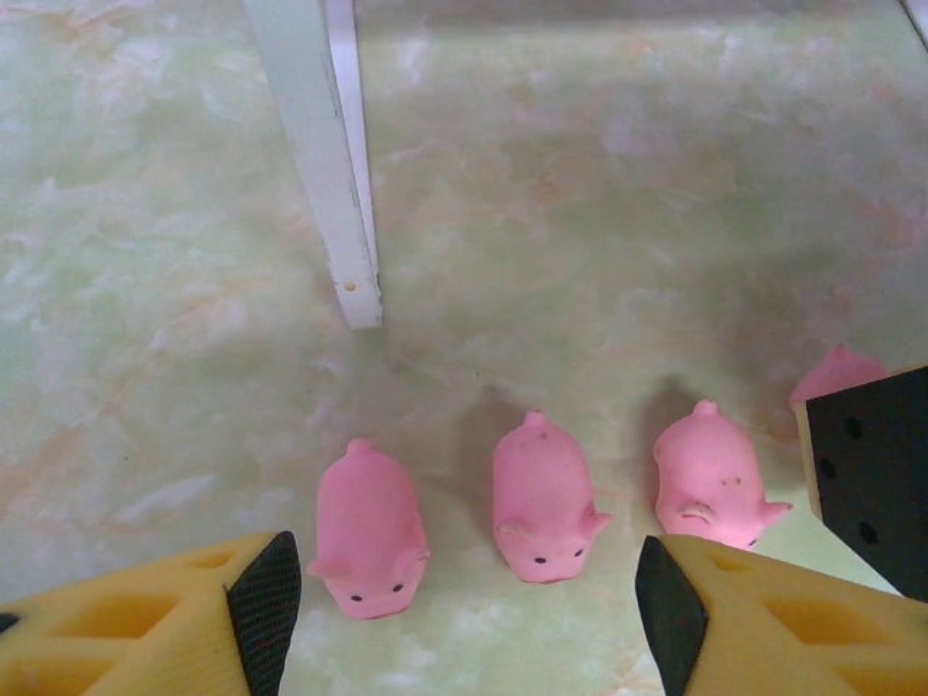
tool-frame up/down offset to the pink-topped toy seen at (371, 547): down: 4.9 cm
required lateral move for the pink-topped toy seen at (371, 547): left
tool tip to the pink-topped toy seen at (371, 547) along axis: 3.8 cm
